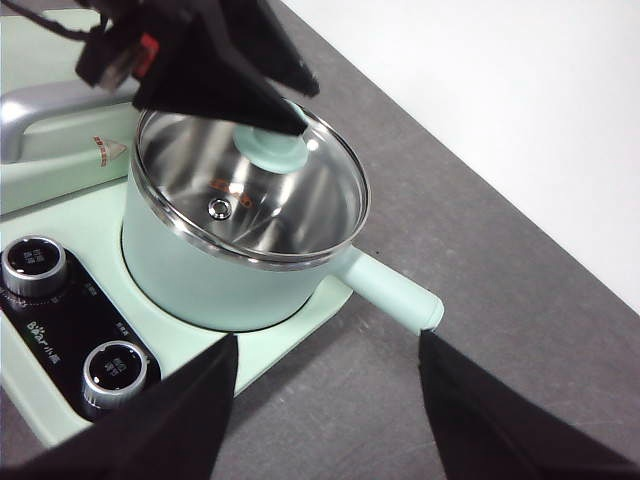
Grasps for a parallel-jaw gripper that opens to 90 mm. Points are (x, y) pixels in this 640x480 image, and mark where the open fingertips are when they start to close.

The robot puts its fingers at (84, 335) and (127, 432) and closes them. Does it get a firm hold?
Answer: Yes

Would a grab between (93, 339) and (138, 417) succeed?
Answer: Yes

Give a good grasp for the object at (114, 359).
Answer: [[61, 375], [161, 382]]

